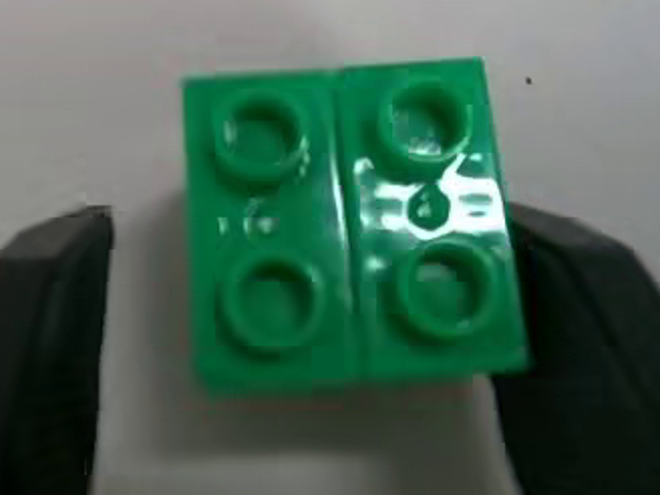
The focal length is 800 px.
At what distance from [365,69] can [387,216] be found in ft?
0.053

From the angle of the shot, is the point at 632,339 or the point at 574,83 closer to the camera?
the point at 632,339

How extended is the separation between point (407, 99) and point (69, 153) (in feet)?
0.166

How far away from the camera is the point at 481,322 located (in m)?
0.078

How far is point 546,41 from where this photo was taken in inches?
4.79

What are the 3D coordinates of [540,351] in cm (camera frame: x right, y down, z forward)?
(2.2, 1.1, 9.1)

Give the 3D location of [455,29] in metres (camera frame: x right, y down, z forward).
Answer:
(0.019, -0.033, 0.121)

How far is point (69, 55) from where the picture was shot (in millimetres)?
112

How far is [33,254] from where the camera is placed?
0.082 meters

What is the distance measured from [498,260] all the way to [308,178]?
0.021 m

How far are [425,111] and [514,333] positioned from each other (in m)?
0.025

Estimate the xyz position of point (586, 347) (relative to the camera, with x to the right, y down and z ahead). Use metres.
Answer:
(0.024, 0.009, 0.081)

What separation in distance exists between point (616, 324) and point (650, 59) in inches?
2.38

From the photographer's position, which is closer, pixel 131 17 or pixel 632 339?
pixel 632 339

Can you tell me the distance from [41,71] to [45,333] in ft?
0.178

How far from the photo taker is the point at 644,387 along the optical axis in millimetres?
71

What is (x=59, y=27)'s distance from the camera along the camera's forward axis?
11.3 cm

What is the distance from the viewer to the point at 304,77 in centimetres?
8.4

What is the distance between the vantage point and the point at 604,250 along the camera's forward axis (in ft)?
0.290

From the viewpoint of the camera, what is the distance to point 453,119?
8.7cm
